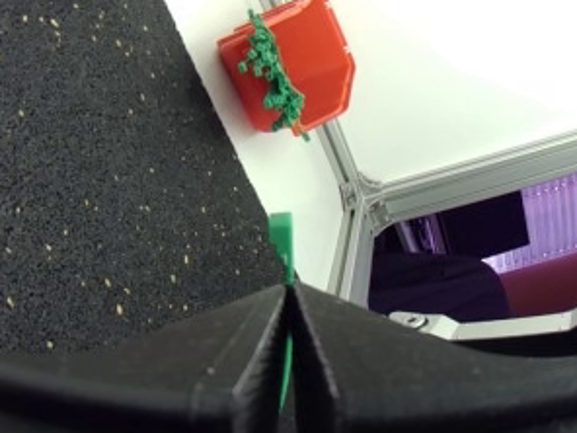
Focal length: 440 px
[request] What is the distance between the camera and point [61, 28] (centimeters)? Reply in plain English.
[reply] 27.1 centimetres from the camera.
[request] farther from camera: point [154, 69] or point [484, 184]? Reply in plain English.
[reply] Point [484, 184].
[request] Which is farther from the spot the photo was taken from, point [75, 252] or point [236, 36]? Reply in plain English.
[reply] Point [236, 36] lies farther out.
